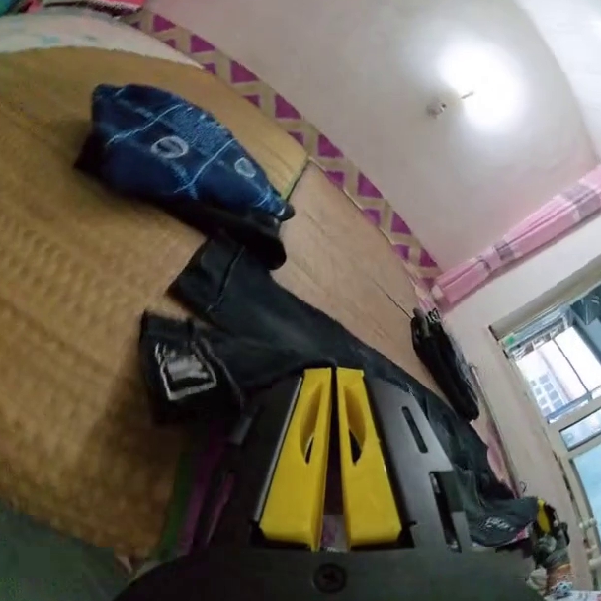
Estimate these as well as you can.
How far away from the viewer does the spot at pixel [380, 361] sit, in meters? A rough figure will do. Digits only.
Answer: 0.50
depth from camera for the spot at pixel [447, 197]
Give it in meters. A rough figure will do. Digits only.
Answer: 1.68
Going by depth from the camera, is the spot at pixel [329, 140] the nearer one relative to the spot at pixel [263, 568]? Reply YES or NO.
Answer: NO
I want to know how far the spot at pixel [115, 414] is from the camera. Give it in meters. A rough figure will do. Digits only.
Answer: 0.15
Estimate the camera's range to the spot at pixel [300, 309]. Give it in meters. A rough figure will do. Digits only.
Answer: 0.41
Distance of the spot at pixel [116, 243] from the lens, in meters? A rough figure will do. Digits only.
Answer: 0.24
